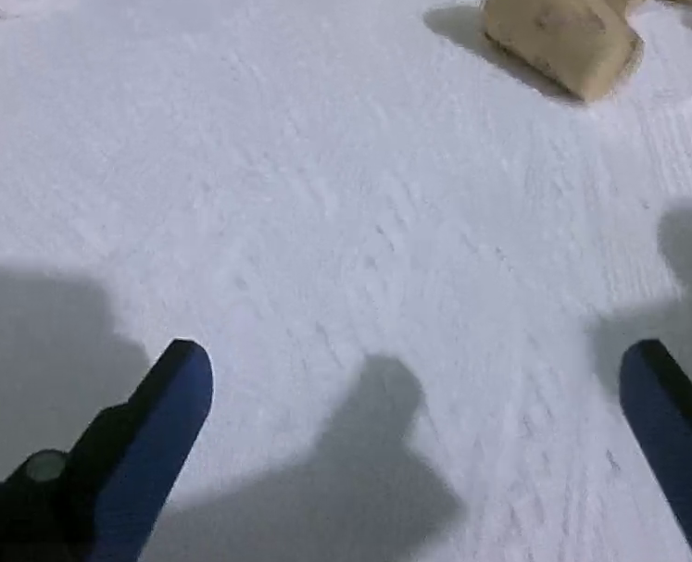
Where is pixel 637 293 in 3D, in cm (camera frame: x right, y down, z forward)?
(12.2, 0.8, 21.8)

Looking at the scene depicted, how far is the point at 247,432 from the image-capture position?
0.571ft

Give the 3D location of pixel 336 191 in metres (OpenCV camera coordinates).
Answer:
(-0.004, -0.039, 0.245)

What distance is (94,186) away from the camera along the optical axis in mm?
234

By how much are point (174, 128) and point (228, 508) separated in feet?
0.601

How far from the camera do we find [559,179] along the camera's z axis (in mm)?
261

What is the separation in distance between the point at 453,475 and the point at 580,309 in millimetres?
88

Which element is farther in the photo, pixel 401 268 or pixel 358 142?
pixel 358 142

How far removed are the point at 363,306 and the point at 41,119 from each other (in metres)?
0.197

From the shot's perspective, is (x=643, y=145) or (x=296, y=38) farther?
(x=296, y=38)

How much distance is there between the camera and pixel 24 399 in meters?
0.170

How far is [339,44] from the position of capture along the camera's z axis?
328 mm

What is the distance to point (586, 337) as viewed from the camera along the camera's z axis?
0.203 meters

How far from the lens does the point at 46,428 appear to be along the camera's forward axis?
0.165 metres

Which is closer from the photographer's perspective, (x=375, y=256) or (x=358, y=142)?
(x=375, y=256)

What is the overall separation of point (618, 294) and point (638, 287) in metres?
0.012

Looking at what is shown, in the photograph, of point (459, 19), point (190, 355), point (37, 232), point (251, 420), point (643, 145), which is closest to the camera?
point (190, 355)

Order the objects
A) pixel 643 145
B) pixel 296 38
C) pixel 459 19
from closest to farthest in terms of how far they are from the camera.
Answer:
pixel 643 145, pixel 296 38, pixel 459 19

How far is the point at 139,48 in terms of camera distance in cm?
31.1

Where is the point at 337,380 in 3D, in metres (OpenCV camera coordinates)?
(-0.003, 0.033, 0.188)

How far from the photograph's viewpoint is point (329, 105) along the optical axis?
0.286 m

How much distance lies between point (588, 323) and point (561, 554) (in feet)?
0.306

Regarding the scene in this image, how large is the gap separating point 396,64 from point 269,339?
199 mm
